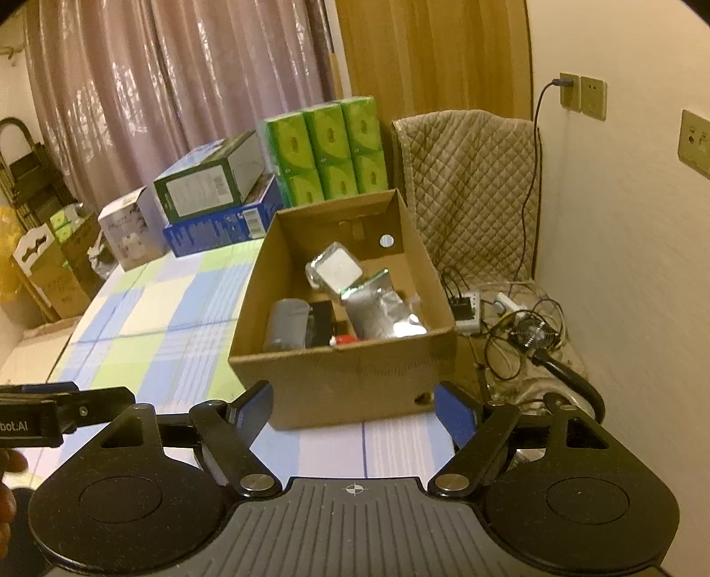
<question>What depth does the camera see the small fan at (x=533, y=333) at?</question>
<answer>Approximately 30.6 inches.</answer>
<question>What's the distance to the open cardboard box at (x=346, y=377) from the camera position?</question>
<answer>Approximately 12.3 inches.</answer>
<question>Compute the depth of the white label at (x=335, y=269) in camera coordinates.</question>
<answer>Approximately 20.7 inches.</answer>
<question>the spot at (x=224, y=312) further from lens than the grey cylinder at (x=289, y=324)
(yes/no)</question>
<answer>Yes.</answer>
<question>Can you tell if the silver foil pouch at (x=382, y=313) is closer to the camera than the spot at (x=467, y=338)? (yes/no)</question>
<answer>Yes.</answer>
